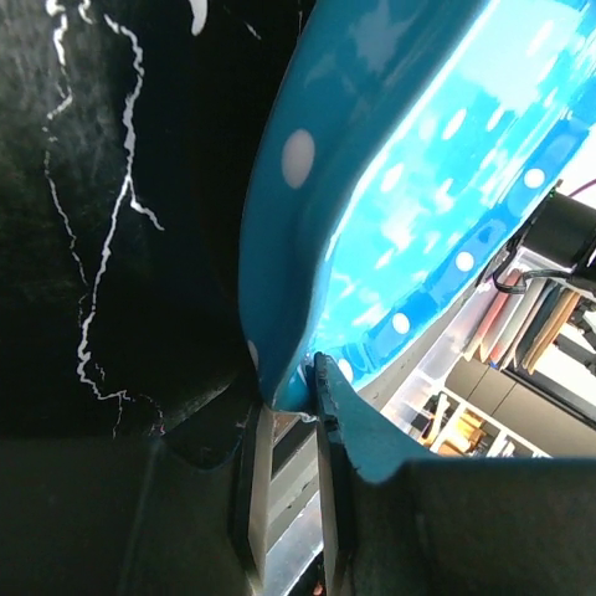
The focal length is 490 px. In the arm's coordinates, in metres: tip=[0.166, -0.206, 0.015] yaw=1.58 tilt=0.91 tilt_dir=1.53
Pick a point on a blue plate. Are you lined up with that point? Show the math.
Blue plate: pixel (491, 92)
Going straight down, the gripper lands at: (270, 348)
Gap right in the image ≈ 0.090 m
Gap up in the image ≈ 0.052 m
Image right, in the arm's axes = (cos(yaw), sin(yaw)) = (cos(1.58), sin(1.58)) = (-0.009, 1.000)
Image up, in the arm's axes = (-sin(yaw), cos(yaw)) = (-1.000, -0.009)
Move = gap right × image right + gap up × image up = 0.090 × (-0.009, 1.000) + 0.052 × (-1.000, -0.009) = (-0.053, 0.090) m
Target = tip + move = (0.166, -0.206) + (-0.053, 0.090) = (0.113, -0.116) m
Length of the move = √((-0.053)² + 0.090²) = 0.104 m
Lined up (within 0.02 m)? 0.104 ≥ 0.02, so no
